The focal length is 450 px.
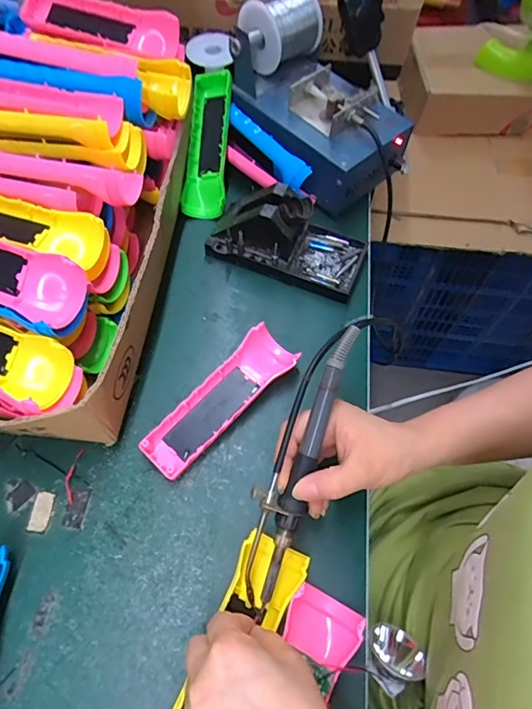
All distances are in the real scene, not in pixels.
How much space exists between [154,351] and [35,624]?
0.765 ft

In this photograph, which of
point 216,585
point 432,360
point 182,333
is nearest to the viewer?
point 216,585

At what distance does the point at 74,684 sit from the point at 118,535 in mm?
98

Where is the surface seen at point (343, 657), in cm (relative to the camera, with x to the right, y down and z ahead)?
(5.3, 20.7, 30.6)

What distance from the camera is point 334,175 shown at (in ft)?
1.533

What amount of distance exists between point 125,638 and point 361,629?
16.8 centimetres

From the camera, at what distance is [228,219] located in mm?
474

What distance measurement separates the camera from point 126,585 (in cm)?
33.8

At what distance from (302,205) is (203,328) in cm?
15.4

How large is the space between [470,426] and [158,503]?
0.828 feet

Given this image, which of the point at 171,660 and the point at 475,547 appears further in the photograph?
the point at 171,660

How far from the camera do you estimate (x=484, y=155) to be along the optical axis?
84.5 centimetres

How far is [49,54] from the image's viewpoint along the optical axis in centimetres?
39.5

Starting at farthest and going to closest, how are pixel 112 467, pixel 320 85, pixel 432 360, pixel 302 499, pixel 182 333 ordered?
1. pixel 432 360
2. pixel 320 85
3. pixel 182 333
4. pixel 112 467
5. pixel 302 499

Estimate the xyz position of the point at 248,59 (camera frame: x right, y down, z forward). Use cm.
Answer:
(-1.8, -30.7, 46.9)

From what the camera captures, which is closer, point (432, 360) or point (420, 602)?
point (420, 602)

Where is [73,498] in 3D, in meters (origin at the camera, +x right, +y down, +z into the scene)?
(-0.156, 0.116, 0.362)

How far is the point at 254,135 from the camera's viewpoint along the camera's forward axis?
1.631 feet

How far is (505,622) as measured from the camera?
0.699 ft

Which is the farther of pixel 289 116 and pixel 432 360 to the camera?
pixel 432 360

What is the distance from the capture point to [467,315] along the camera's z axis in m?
1.007

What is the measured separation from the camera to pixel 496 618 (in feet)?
0.720

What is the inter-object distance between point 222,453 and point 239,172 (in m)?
0.326
